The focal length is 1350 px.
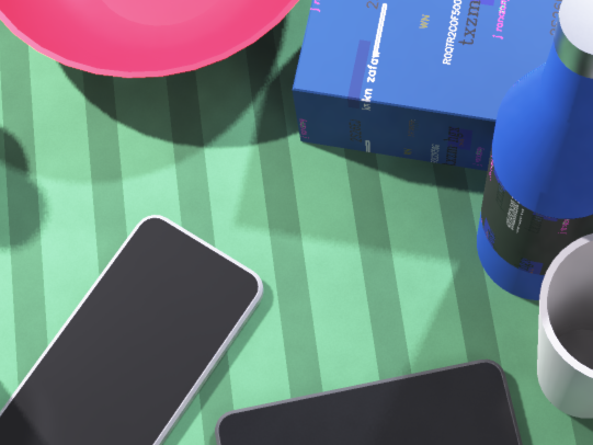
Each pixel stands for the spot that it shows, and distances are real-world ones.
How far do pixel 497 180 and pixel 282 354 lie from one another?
0.155 m

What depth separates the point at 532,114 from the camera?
51.1cm

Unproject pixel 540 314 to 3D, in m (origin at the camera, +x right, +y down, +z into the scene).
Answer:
(0.099, 0.037, 0.542)

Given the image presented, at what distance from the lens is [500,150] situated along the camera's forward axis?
538 mm

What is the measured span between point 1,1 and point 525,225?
29.5 cm

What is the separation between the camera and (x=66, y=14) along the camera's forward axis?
71.7cm

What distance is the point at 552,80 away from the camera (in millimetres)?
483

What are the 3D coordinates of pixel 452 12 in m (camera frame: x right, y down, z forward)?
(0.075, -0.101, 0.646)

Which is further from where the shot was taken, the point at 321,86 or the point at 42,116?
the point at 42,116

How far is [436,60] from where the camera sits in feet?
2.092

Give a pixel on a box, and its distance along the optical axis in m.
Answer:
(415, 59), 0.639 m

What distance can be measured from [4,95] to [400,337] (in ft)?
0.807

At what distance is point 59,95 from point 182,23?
0.075m

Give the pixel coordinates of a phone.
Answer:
[121,367]

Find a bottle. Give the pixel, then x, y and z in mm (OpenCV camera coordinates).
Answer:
(565,139), at (101, -31, 505)

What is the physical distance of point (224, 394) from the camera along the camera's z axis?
0.653m

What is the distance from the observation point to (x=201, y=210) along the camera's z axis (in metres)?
0.686

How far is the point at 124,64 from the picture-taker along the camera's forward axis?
691 mm

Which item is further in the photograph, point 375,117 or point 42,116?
point 42,116
